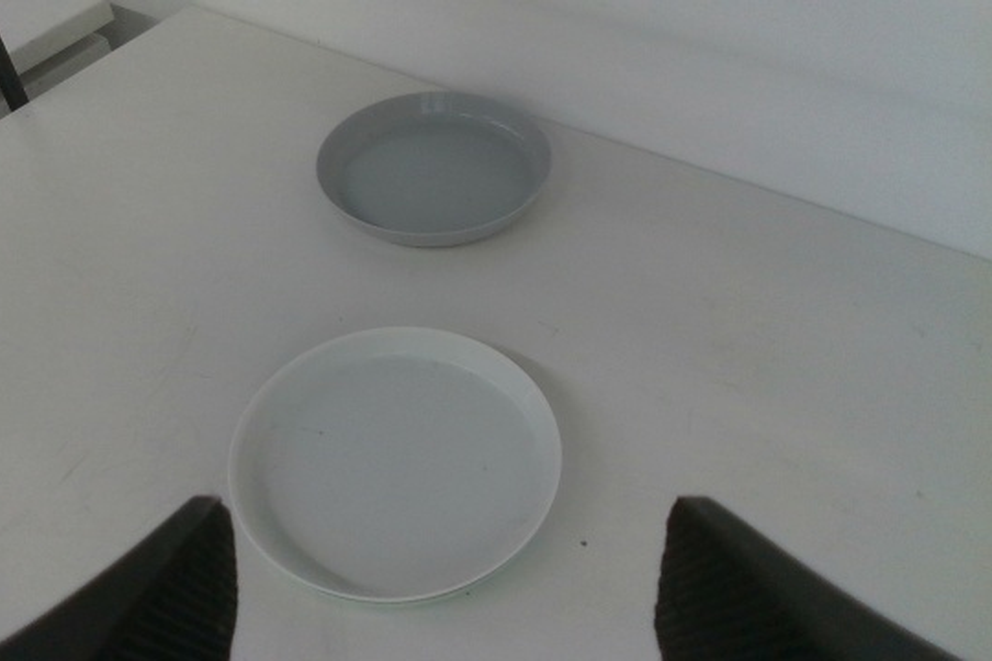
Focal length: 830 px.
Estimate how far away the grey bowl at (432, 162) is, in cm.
64.0
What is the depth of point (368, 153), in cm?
67.8
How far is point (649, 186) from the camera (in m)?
0.63
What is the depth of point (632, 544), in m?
0.43
